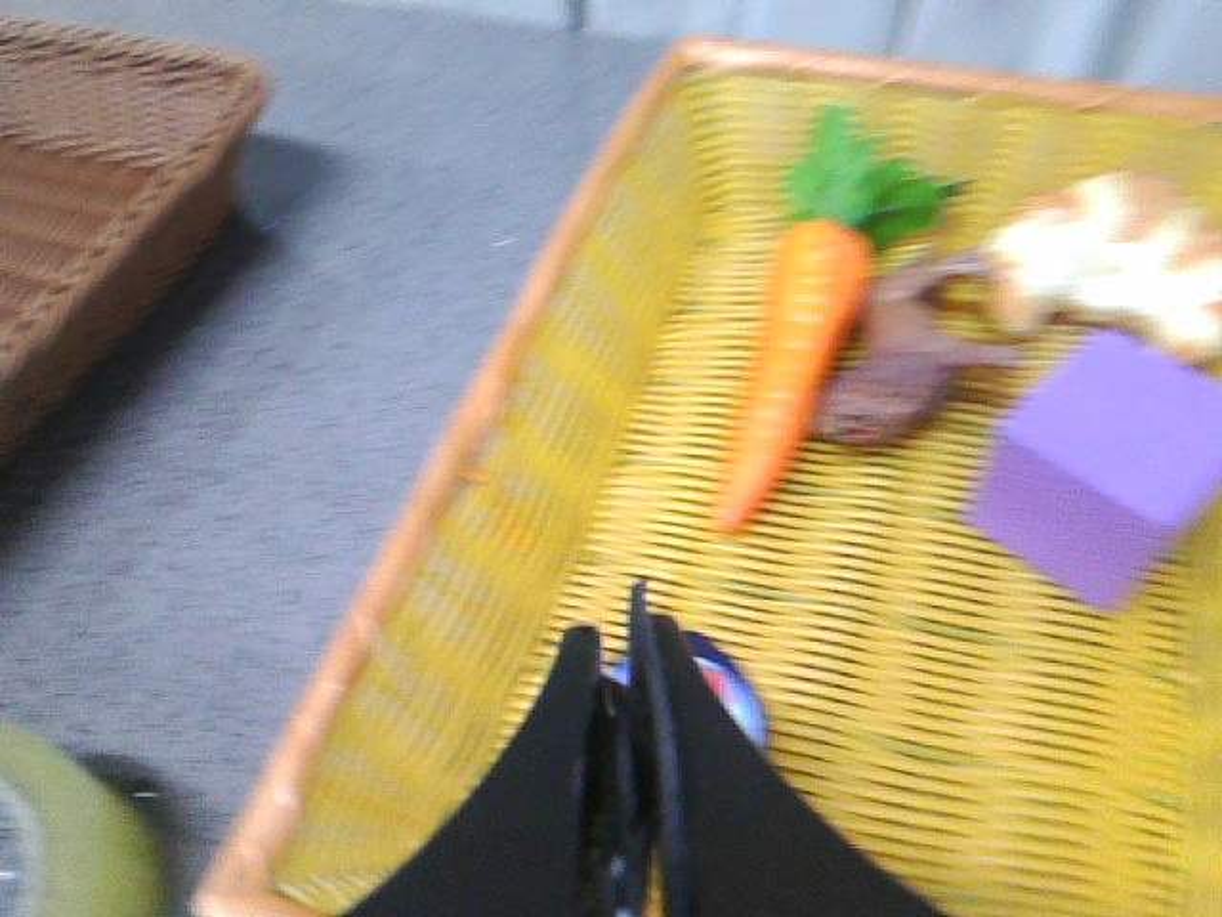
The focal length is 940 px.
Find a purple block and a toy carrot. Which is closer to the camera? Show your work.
Purple block: at (1104, 467), depth ≈ 29.7 cm
Toy carrot: at (860, 201), depth ≈ 40.4 cm
Compare the depths: 29.7 < 40.4
Closer: purple block
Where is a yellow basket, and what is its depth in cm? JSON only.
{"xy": [1012, 740], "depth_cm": 30.6}
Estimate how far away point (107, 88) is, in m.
0.484
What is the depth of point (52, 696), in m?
0.335
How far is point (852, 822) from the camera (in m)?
0.292
